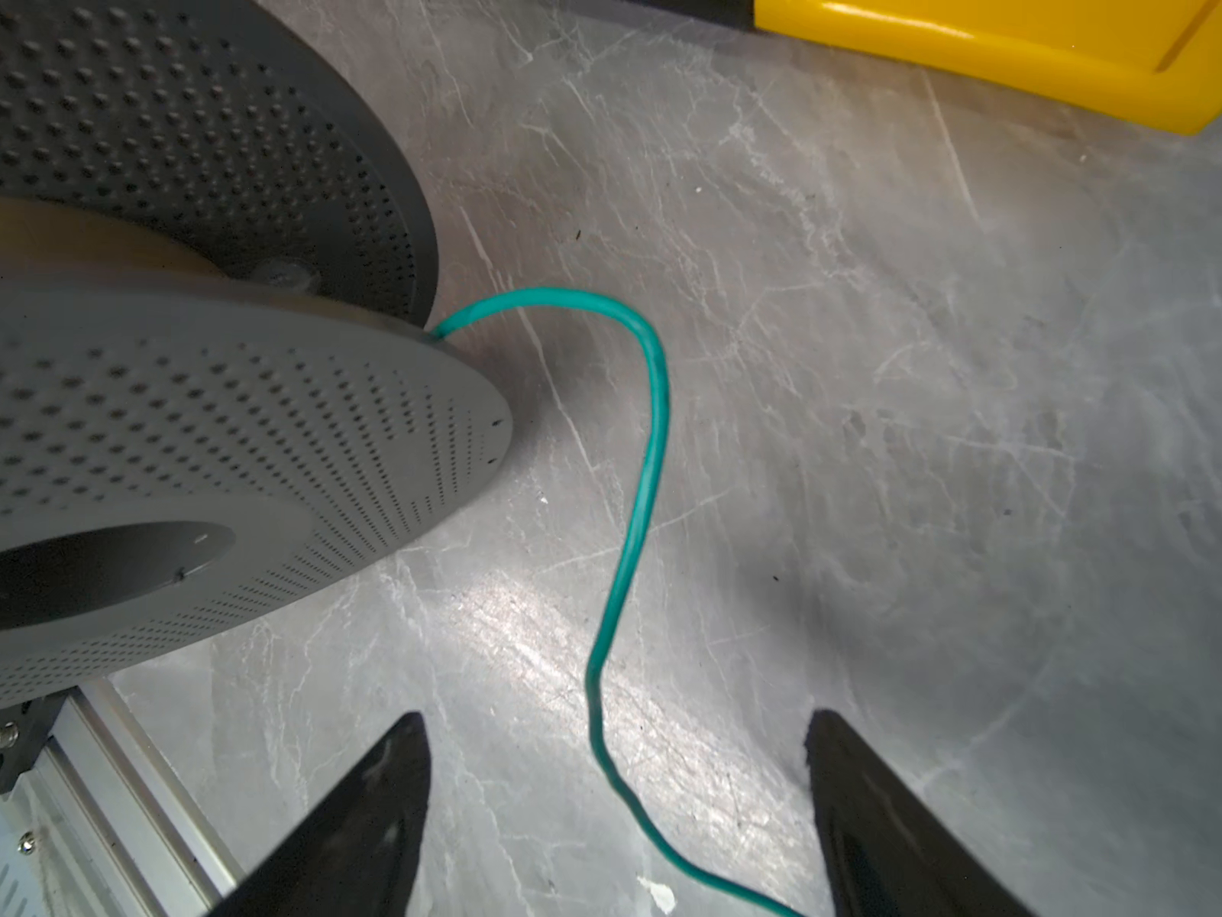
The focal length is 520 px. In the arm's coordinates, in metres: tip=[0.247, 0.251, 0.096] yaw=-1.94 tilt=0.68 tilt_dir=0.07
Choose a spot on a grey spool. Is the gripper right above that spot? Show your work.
Grey spool: at (154, 112)
Spot straight below the gripper: (694, 638)
Gap right in the picture ≈ -0.076 m
Gap up in the picture ≈ 0.109 m
Picture right, in the arm's axes = (cos(yaw), sin(yaw)) = (cos(-1.94), sin(-1.94)) = (-0.361, -0.933)
Picture up, in the arm's axes = (-sin(yaw), cos(yaw)) = (0.933, -0.361)
Move = gap right × picture right + gap up × picture up = -0.076 × (-0.361, -0.933) + 0.109 × (0.933, -0.361) = (0.129, 0.032) m
Goal = tip + move = (0.247, 0.251) + (0.129, 0.032) = (0.376, 0.283) m
Length of the move = √(0.129² + 0.032²) = 0.133 m
Lined up (within 0.02 m)? 0.133 ≥ 0.02, so no
